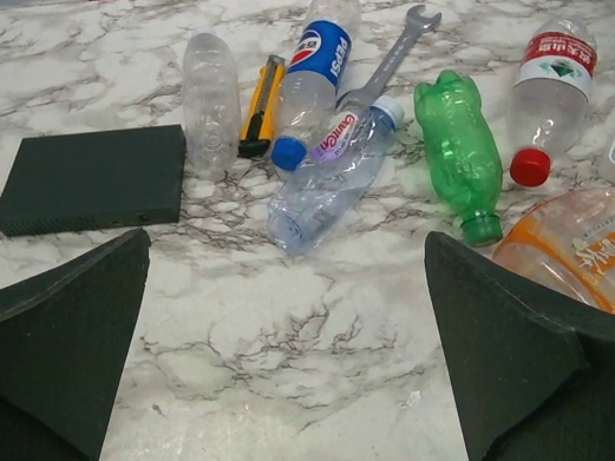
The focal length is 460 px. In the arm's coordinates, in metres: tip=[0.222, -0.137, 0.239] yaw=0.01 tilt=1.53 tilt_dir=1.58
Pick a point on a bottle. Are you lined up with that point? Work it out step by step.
Bottle: at (459, 143)
Where the gripper would land if lowered straight down: (304, 402)
Offset right in the picture ≈ 0.134 m
Offset up in the picture ≈ 0.193 m
Picture right, in the arm's axes = (cos(yaw), sin(yaw)) = (cos(0.01), sin(0.01)) = (1.000, 0.010)
Picture up, in the arm's axes = (-sin(yaw), cos(yaw)) = (-0.010, 1.000)
Move = offset right × picture right + offset up × picture up = 0.134 × (1.000, 0.010) + 0.193 × (-0.010, 1.000) = (0.132, 0.194) m
Target = tip + move = (0.222, -0.137) + (0.132, 0.194) = (0.354, 0.057) m
Distance to move = √(0.132² + 0.194²) = 0.235 m
Lined up (within 0.02 m)? 0.235 ≥ 0.02, so no
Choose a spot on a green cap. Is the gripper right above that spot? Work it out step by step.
Green cap: at (483, 230)
Where the gripper would land if lowered straight down: (304, 402)
Offset right in the picture ≈ 0.147 m
Offset up in the picture ≈ 0.123 m
Picture right, in the arm's axes = (cos(yaw), sin(yaw)) = (cos(0.01), sin(0.01)) = (1.000, 0.010)
Picture up, in the arm's axes = (-sin(yaw), cos(yaw)) = (-0.010, 1.000)
Move = offset right × picture right + offset up × picture up = 0.147 × (1.000, 0.010) + 0.123 × (-0.010, 1.000) = (0.146, 0.124) m
Target = tip + move = (0.222, -0.137) + (0.146, 0.124) = (0.368, -0.013) m
Distance to move = √(0.146² + 0.124²) = 0.192 m
Lined up (within 0.02 m)? 0.192 ≥ 0.02, so no
